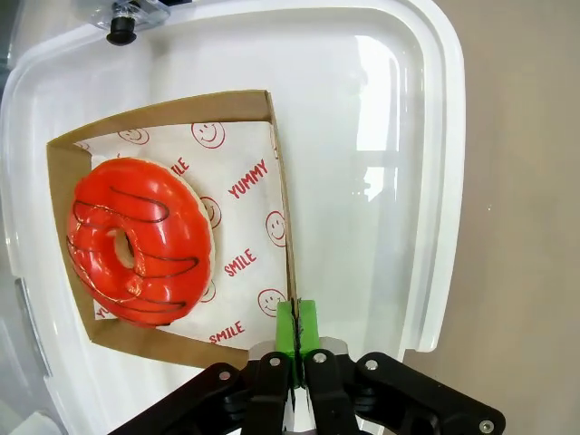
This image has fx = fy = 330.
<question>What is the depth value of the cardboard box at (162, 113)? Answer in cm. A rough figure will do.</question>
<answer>About 14cm</answer>
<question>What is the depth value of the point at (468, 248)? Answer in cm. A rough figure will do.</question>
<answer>About 16cm</answer>
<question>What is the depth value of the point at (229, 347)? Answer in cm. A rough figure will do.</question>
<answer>About 17cm</answer>
